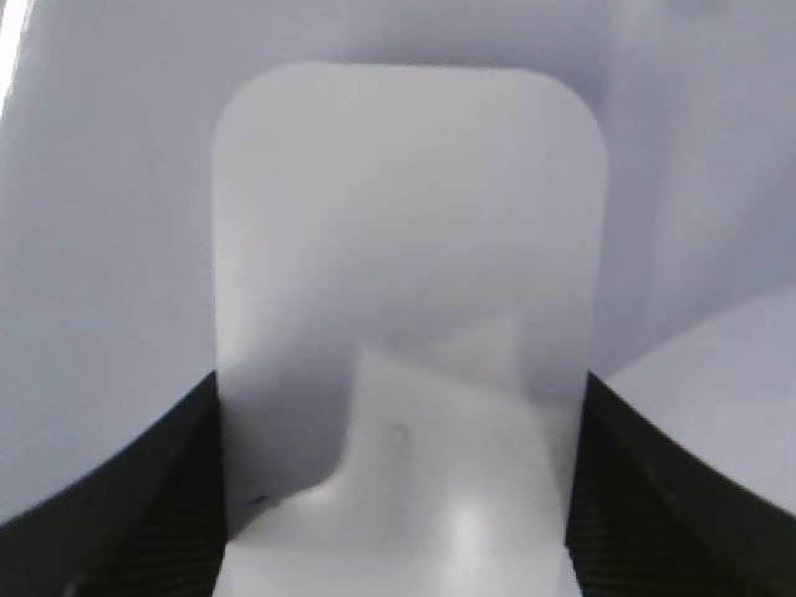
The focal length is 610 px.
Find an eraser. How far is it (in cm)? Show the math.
Position in the image: (403, 273)
Endpoints: (215, 330), (591, 330)
Size in the image = 591 - 215 = 376 px
Physical size ≈ 6.2 cm
Distance from the camera = focal length × physical size / size in the image = 610 × 6.2 / 376 = 10.1 cm
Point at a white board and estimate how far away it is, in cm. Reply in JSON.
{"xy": [100, 188], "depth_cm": 12.7}
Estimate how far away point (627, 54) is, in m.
0.115
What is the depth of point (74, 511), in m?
0.072
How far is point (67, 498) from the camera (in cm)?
7.5
